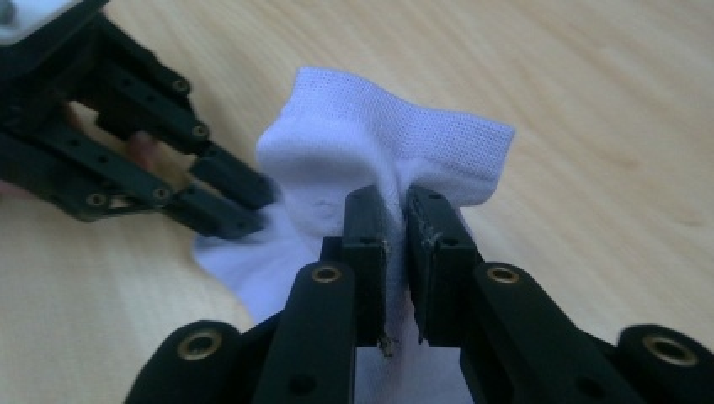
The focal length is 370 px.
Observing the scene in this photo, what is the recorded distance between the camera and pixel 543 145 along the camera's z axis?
0.21 metres

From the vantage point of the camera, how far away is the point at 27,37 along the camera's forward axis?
0.390 ft

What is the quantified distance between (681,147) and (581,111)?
0.188ft

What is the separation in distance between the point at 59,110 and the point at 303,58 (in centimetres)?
14.7

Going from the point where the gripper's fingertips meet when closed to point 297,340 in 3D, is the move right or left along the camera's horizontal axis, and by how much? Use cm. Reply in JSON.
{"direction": "left", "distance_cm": 1.7}

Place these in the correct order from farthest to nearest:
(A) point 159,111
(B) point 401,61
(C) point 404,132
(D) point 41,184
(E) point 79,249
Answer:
(B) point 401,61, (E) point 79,249, (A) point 159,111, (D) point 41,184, (C) point 404,132

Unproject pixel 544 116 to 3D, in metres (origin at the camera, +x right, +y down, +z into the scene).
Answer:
(0.115, -0.052, 0.222)

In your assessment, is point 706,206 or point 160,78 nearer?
point 160,78

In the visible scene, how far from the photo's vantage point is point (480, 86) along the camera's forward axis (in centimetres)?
23.3

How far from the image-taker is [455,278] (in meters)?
0.07

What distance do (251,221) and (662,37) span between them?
29.7cm

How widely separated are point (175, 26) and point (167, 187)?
0.17m

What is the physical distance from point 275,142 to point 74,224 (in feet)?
0.56

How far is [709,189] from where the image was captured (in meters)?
0.20

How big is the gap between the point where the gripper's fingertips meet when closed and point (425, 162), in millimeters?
24

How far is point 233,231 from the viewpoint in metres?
0.17

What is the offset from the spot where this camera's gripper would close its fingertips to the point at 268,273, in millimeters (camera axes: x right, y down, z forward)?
(-52, 29, 67)

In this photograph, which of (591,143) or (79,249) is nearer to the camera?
(79,249)

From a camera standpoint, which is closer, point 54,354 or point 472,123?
point 472,123

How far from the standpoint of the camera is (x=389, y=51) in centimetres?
24.6

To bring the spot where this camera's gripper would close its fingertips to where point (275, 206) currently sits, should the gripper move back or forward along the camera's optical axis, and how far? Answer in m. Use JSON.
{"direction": "forward", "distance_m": 0.077}

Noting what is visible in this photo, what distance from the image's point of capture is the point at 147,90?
0.514 feet

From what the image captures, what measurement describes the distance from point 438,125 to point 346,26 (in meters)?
0.19

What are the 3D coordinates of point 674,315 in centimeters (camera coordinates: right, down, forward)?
(15.1, 5.4, 17.2)

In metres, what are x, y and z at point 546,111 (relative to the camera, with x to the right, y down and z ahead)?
(0.117, -0.055, 0.224)

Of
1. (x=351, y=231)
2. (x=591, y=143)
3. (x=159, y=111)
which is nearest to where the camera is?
(x=351, y=231)

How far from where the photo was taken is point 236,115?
8.87 inches
